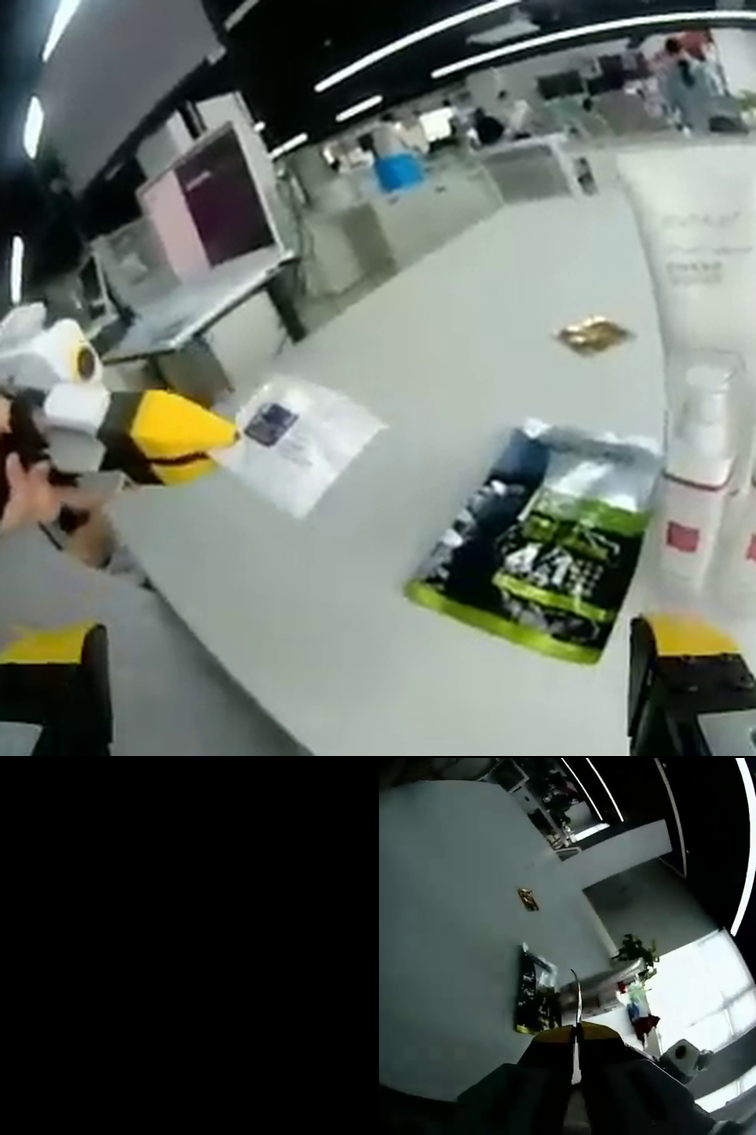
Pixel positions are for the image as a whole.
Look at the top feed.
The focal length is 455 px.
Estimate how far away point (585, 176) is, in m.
1.882
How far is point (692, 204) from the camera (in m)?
0.116
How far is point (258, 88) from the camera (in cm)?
345.4
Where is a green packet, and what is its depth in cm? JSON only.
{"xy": [538, 540], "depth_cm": 23.3}
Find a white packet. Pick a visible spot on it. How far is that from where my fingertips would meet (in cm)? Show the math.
Where the fingertips would meet: at (404, 614), depth ≈ 12.8 cm
White packet: at (301, 444), depth ≈ 20.1 cm
Forward = object depth - fingertip depth = 20.1 - 12.8 = 7.3 cm
Right of the fingertips ≈ -4.0 cm
Down from the fingertips ≈ -4.9 cm
Distance = sqrt(forward^2 + right^2 + down^2) = sqrt(7.3^2 + (-4.0)^2 + (-4.9)^2) = 9.7 cm
